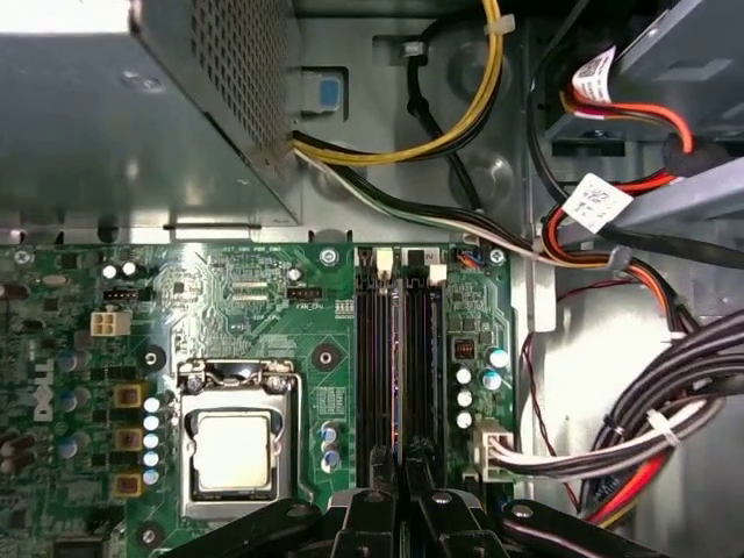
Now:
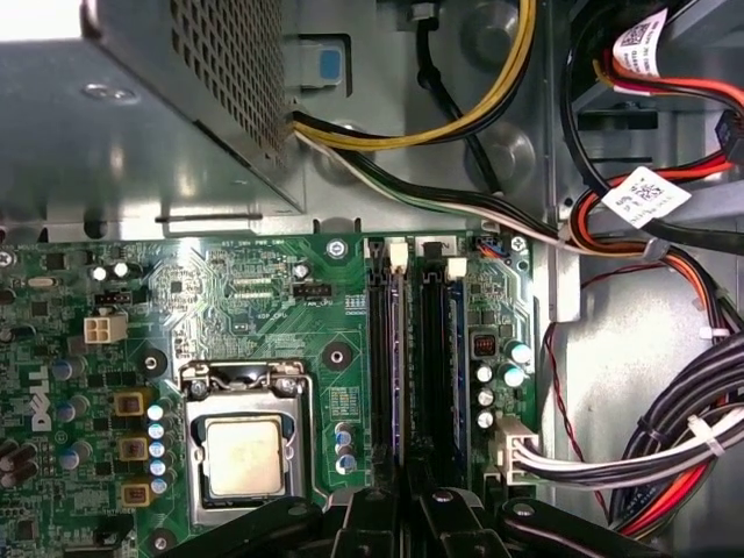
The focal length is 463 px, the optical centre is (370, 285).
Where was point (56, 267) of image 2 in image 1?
[69, 267]
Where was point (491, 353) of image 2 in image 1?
[470, 357]
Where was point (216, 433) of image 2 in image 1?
[208, 426]
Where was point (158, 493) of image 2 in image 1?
[149, 484]
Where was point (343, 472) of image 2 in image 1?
[328, 470]
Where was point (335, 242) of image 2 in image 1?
[327, 250]
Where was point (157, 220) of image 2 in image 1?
[165, 227]
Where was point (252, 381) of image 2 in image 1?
[245, 378]
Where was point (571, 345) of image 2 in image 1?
[549, 355]
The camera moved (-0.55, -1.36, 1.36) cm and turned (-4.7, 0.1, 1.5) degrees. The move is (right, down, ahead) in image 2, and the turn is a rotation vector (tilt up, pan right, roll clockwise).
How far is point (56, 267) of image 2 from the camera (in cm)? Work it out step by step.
Same point in image 1: (69, 267)
Lens distortion: small
Corrected for the turn = (69, 267) rotated by (4.7, -0.1, -1.5) degrees = (65, 237)
Shift in y = 237 - 267 = -30 px
Pixels from centre = 237 - 285 = -48 px
Depth = (focal length × move down - pixels from centre × move ahead) / shift = (463 × (-1.36) - (-48) × 1.36) / (-30) = (-629.68 - (-65.28)) / (-30) = -564.4 / (-30) = 18.8 cm
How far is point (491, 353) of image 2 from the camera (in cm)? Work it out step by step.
Same point in image 1: (470, 357)
Lens distortion: small
Corrected for the turn = (470, 357) rotated by (4.7, -0.1, -1.5) degrees = (470, 316)
Shift in y = 316 - 353 = -37 px
Pixels from centre = 316 - 285 = 31 px
Depth = (focal length × move down - pixels from centre × move ahead) / shift = (463 × (-1.36) - 31 × 1.36) / (-37) = (-629.68 - 42.16) / (-37) = -671.84 / (-37) = 18.2 cm
